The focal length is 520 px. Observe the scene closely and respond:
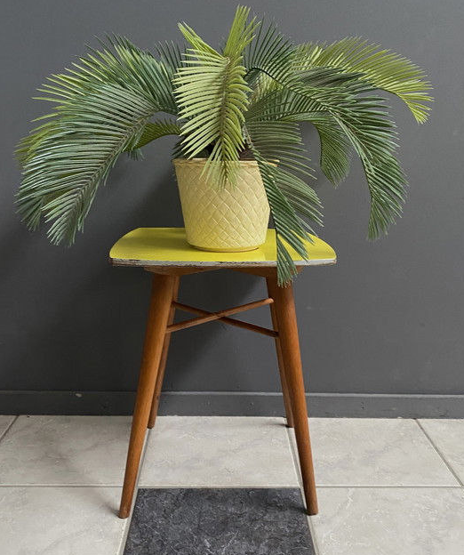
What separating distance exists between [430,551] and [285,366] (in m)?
0.45

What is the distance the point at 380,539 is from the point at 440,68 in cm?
112

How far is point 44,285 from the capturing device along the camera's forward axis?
4.72ft

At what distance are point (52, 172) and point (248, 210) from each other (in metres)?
0.36

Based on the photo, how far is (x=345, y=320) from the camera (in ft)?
4.84

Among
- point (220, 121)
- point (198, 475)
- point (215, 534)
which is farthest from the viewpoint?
point (198, 475)

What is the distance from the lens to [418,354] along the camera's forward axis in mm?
1493

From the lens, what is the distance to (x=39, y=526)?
3.47 feet

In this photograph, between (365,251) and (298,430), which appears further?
(365,251)

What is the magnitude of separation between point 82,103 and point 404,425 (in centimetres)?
119

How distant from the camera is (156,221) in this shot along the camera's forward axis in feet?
4.60

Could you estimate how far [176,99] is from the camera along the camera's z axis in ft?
3.15

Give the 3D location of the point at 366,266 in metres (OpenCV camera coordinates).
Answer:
(0.37, -0.03, 1.44)

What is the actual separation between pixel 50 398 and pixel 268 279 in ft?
2.52

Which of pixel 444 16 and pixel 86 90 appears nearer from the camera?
pixel 86 90

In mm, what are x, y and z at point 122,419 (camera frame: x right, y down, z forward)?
(-313, 404, 1481)

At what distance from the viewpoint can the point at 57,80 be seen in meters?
1.32

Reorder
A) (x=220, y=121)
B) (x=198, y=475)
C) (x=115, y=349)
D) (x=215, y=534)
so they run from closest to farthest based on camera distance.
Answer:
(x=220, y=121)
(x=215, y=534)
(x=198, y=475)
(x=115, y=349)

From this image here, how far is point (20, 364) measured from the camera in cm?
148

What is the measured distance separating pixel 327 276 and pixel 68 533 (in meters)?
0.89

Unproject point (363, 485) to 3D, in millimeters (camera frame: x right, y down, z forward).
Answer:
(303, 480, 1202)

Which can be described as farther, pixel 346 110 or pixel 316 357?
pixel 316 357

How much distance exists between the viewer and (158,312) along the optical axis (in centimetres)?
106
